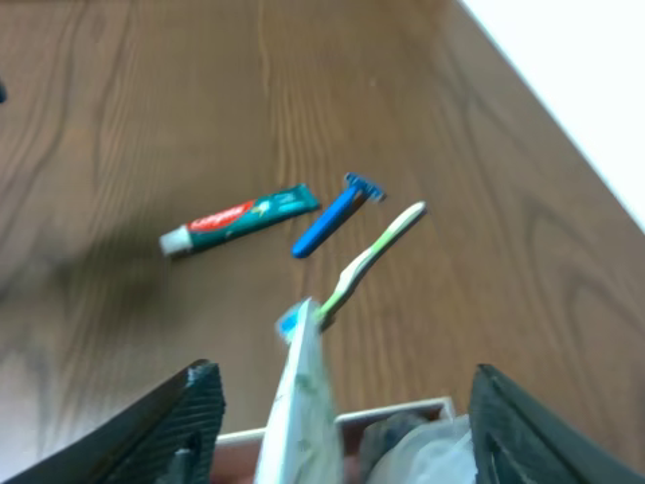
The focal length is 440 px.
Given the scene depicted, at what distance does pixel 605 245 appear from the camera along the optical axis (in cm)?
40.5

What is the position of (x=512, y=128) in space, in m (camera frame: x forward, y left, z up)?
(0.511, -0.228, 0.136)

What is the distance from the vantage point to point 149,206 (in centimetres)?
42.8

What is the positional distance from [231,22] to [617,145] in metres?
0.546

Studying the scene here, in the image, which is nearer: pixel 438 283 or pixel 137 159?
pixel 438 283

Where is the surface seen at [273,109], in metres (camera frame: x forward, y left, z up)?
(0.525, 0.058, 0.159)

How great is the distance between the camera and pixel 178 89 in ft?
1.793

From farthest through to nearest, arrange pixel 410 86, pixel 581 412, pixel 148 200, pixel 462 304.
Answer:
1. pixel 410 86
2. pixel 148 200
3. pixel 462 304
4. pixel 581 412

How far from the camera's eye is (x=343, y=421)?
219 millimetres

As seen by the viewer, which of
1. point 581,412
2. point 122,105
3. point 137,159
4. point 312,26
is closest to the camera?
point 581,412

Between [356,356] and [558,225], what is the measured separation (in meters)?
0.246

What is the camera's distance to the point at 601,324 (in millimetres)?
354

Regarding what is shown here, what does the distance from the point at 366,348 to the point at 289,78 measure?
1.246 feet

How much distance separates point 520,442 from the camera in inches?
2.60

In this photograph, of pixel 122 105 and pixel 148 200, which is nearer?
pixel 148 200

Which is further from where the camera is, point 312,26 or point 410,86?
point 312,26

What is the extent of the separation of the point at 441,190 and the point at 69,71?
49.1cm

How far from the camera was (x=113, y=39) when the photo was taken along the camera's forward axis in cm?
61.8

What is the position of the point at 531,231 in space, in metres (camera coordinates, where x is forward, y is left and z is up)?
(0.414, -0.203, 0.010)

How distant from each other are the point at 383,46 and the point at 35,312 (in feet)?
1.756

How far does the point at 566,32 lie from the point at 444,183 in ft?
0.814

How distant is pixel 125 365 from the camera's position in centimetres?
33.1

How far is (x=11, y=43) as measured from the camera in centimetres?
60.7
